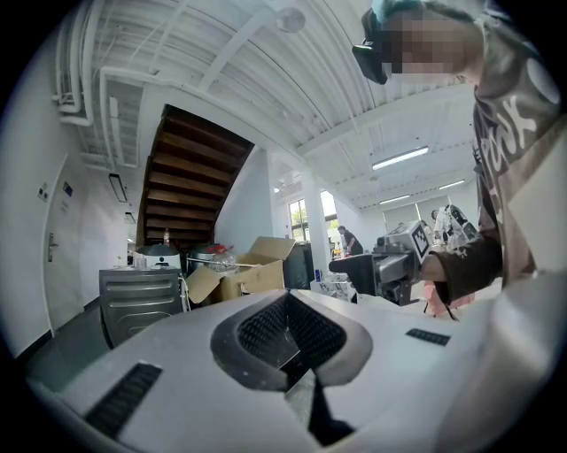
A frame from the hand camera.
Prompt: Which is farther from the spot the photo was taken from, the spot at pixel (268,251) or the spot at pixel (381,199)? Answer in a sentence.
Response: The spot at pixel (381,199) lies farther out.

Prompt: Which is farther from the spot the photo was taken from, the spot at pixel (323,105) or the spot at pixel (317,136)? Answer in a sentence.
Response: The spot at pixel (317,136) lies farther out.

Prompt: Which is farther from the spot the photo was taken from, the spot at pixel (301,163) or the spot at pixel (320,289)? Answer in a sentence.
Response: The spot at pixel (301,163) lies farther out.

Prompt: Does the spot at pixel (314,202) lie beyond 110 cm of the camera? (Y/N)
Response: Y

